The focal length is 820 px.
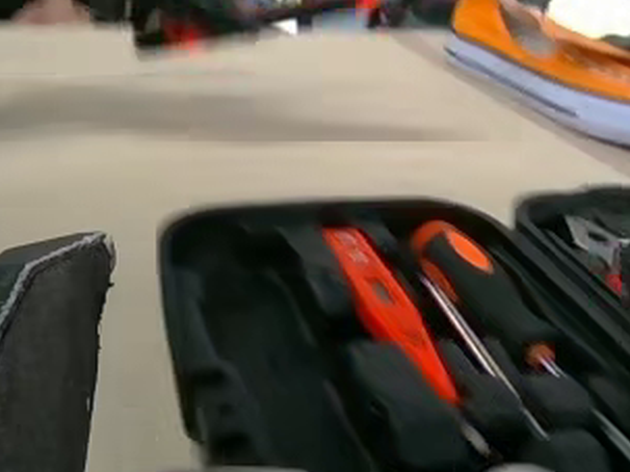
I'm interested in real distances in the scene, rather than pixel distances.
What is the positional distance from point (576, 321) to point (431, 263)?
2.35 inches

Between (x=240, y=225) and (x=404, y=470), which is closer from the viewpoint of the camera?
(x=404, y=470)

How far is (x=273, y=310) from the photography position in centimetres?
29.3

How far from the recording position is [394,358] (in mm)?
250

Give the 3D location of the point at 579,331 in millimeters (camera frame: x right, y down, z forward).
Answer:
(89, 32, 275)

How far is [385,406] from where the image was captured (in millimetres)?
233

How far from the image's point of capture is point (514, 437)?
0.227m

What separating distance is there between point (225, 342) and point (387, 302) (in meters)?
0.056

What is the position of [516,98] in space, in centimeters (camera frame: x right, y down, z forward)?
(15.5, -10.5, 62.9)

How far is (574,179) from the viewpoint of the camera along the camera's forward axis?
0.485 m

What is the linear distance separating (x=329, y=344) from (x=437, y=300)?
0.140 feet

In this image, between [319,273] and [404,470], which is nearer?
[404,470]

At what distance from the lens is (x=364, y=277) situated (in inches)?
11.41

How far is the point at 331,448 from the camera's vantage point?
0.758 feet

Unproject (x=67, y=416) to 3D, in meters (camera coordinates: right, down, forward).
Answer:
(-0.024, 0.018, 0.081)

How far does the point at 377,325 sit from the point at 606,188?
0.563ft

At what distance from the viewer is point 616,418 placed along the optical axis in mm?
239

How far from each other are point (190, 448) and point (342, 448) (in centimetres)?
4.6

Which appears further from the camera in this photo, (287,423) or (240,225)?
(240,225)

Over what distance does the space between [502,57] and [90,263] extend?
0.522 metres

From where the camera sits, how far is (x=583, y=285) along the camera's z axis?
0.294 m
